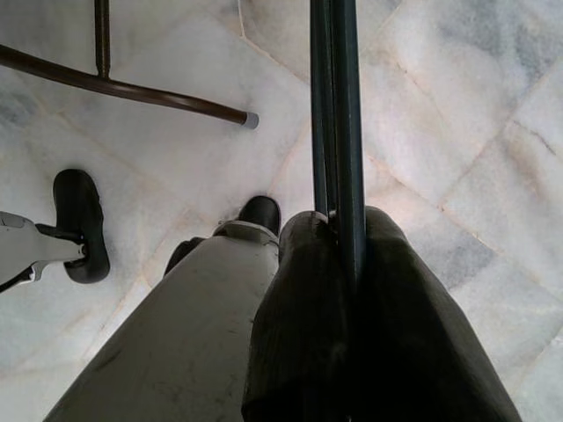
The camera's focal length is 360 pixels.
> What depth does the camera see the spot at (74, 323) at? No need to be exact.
62 cm
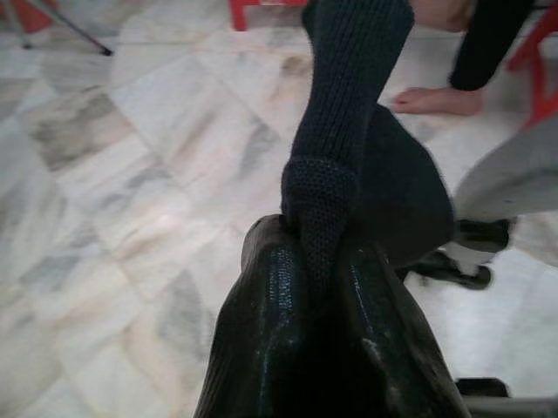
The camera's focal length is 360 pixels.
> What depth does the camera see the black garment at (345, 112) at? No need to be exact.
7 cm
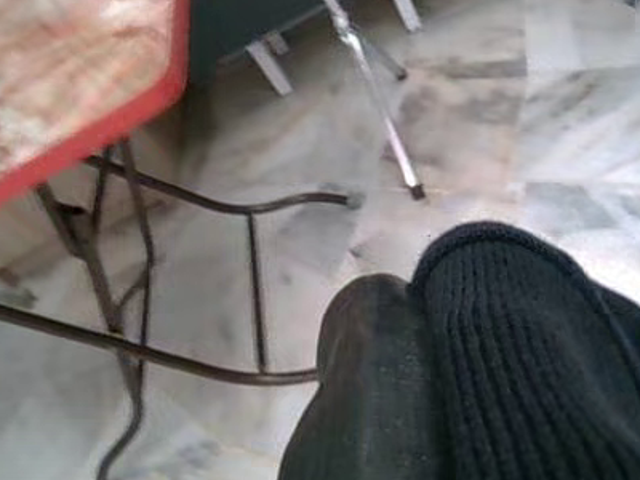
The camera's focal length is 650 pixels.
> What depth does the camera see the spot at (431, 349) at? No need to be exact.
7 cm
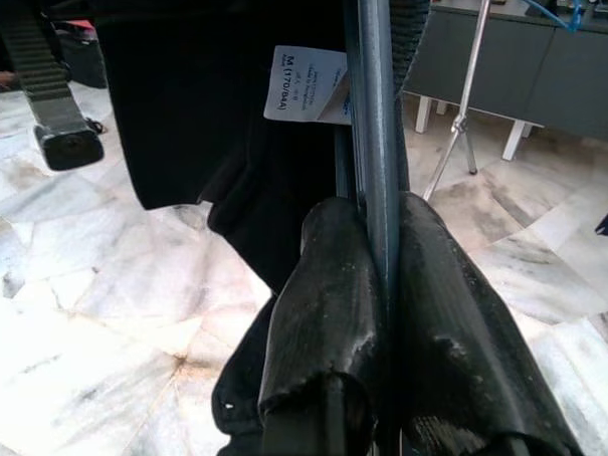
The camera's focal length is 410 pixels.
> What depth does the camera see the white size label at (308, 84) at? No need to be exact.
12 cm
